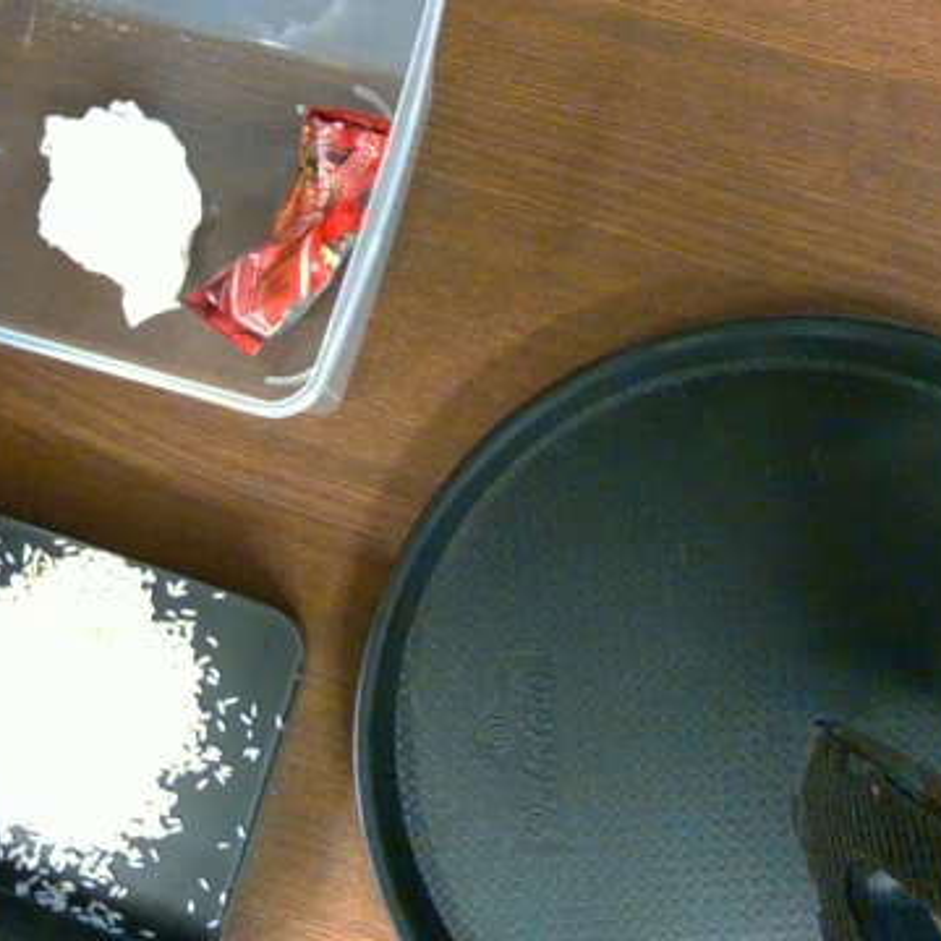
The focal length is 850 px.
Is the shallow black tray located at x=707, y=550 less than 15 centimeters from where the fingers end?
No
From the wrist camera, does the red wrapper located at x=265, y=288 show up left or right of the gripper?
Left
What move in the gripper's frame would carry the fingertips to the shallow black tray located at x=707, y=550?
Right: 13.8 centimeters, down: 12.2 centimeters, forward: 24.9 centimeters
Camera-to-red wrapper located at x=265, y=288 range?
37.5 centimeters
